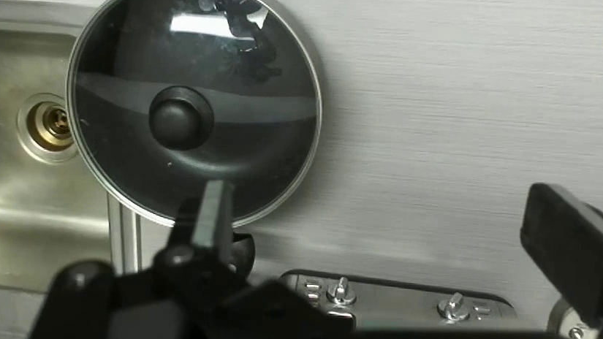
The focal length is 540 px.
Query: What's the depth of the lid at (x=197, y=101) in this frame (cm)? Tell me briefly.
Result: The lid at (x=197, y=101) is at a depth of 45.3cm.
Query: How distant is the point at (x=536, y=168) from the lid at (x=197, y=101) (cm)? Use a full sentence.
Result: Measured point to point, the lid at (x=197, y=101) and the point at (x=536, y=168) are 37.0cm apart.
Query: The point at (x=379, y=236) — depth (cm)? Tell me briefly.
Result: Measured from the camera, the point at (x=379, y=236) is 64.2cm away.
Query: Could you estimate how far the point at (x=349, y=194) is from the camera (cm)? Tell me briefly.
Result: From the lens, the point at (x=349, y=194) is about 62.5cm away.
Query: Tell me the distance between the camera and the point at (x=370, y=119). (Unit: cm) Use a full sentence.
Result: Relative to the camera, the point at (x=370, y=119) sits at a depth of 58.7cm.
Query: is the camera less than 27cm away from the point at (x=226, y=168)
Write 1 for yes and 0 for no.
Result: 0
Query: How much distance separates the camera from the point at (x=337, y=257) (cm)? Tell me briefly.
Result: The camera is separated from the point at (x=337, y=257) by 65.9cm.
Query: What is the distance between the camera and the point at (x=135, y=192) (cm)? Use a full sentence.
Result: In this image, the depth of the point at (x=135, y=192) is roughly 52.8cm.
